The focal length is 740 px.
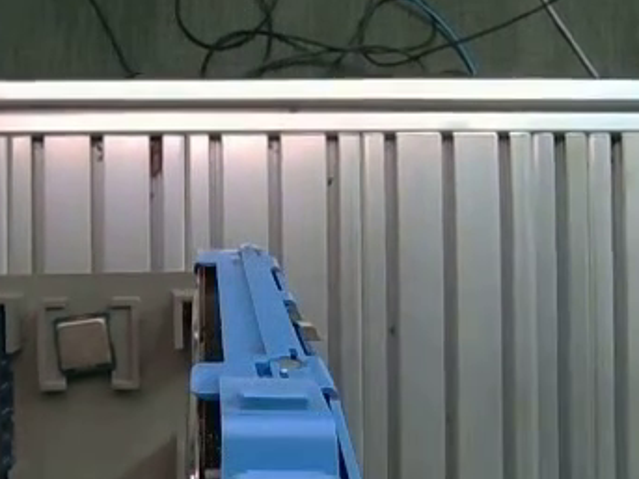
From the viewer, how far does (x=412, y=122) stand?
52.5cm

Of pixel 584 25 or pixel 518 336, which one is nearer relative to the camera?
pixel 518 336

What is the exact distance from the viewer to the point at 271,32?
137.8 centimetres

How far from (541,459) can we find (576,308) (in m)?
0.11

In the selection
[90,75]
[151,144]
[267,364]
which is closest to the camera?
[267,364]

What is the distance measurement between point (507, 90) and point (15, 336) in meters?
0.37

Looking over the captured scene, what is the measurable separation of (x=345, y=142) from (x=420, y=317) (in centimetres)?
13.0

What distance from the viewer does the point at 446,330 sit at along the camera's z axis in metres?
0.53

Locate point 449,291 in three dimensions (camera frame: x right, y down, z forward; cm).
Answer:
(8.8, 3.6, 52.8)

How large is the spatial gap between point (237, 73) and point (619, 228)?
3.074 feet

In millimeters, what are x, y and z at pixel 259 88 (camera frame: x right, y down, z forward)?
(-41, -103, 506)

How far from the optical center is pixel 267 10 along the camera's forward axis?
1378 millimetres

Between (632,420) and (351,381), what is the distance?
199mm

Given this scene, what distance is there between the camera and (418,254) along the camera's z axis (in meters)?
0.52

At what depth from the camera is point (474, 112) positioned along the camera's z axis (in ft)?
1.75

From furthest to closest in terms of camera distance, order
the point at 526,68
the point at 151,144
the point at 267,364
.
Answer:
the point at 526,68 > the point at 151,144 > the point at 267,364

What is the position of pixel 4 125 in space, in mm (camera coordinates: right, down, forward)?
(-211, -77, 475)

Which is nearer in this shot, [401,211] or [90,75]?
[401,211]

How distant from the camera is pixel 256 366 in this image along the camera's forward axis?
0.13 m

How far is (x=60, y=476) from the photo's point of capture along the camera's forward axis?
0.46 meters

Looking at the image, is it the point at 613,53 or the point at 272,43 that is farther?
the point at 613,53

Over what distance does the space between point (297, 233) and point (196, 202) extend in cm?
7.2

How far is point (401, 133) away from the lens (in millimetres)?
524
